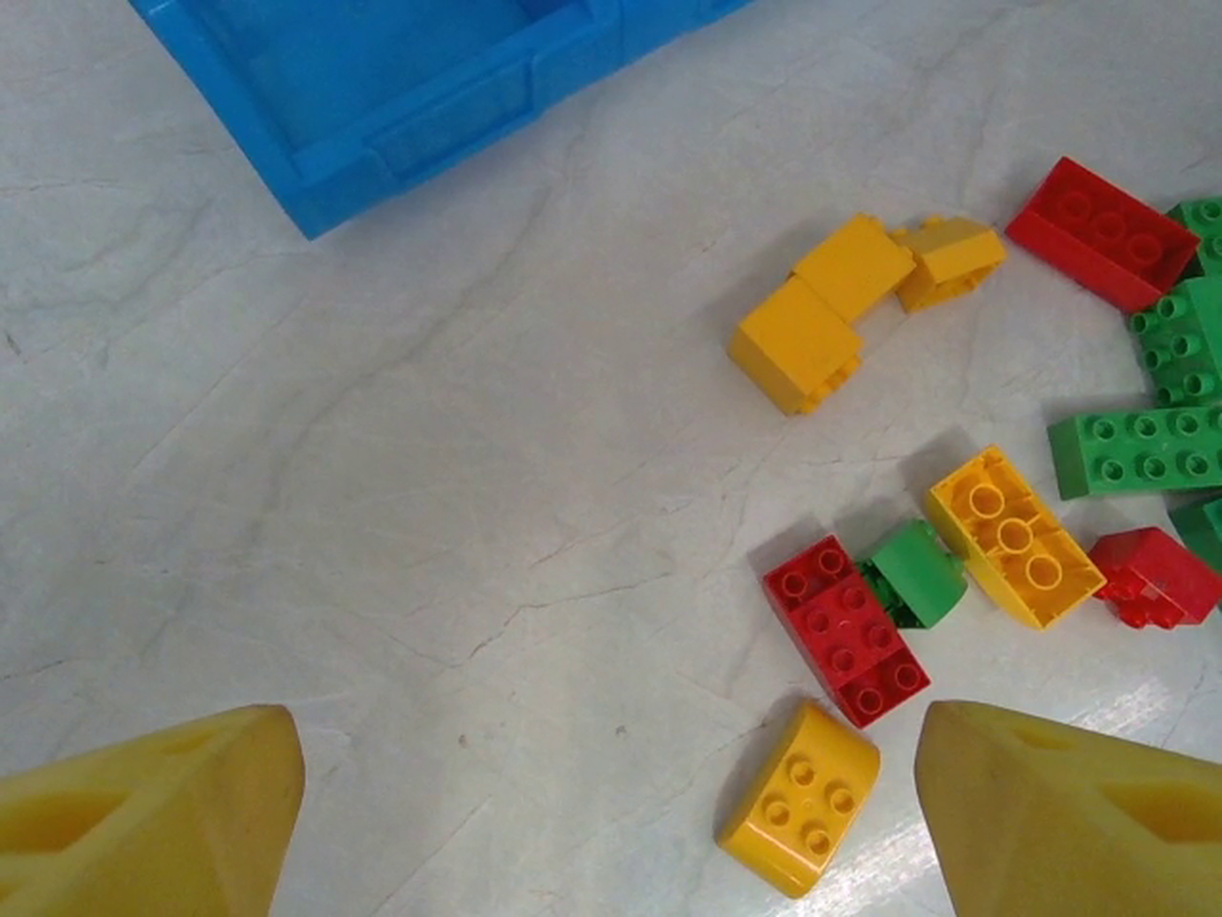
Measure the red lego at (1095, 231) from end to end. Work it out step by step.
Actual span ≈ 6.4 cm
Edges: (1036, 194), (1174, 282)
Span in pixels = √((1174 − 1036)² + (282 − 194)²) = 164 px
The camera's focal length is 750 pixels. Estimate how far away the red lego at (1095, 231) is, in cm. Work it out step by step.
Distance from the camera = focal length × actual span ÷ span in pixels = 750 × 6.4 ÷ 164 = 29.3 cm
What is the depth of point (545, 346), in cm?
31.9
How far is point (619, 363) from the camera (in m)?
0.317
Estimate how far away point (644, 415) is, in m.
0.312
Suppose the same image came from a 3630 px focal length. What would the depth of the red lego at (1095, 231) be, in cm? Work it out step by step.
Distance from the camera = focal length × actual span ÷ span in pixels = 3630 × 6.4 ÷ 164 = 141.7 cm
